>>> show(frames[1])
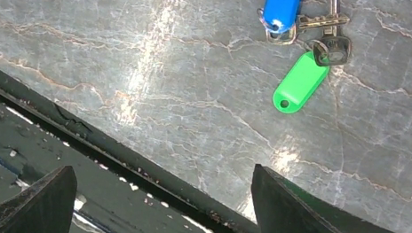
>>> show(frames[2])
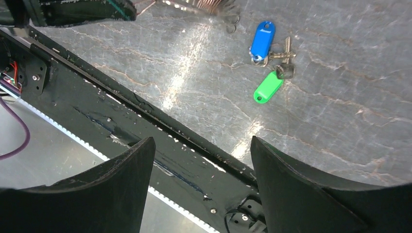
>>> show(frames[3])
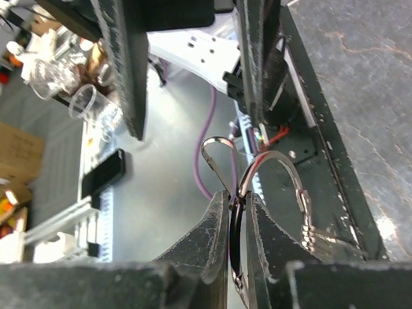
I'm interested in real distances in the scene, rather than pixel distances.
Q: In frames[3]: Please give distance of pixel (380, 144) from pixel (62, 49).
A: 105.2 cm
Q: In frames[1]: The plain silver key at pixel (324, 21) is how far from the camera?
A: 26.4 cm
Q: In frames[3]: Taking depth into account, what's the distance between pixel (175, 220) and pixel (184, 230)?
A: 3.2 cm
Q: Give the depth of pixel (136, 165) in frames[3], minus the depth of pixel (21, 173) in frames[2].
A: 27.8 cm
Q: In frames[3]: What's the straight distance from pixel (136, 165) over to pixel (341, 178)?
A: 44.6 cm
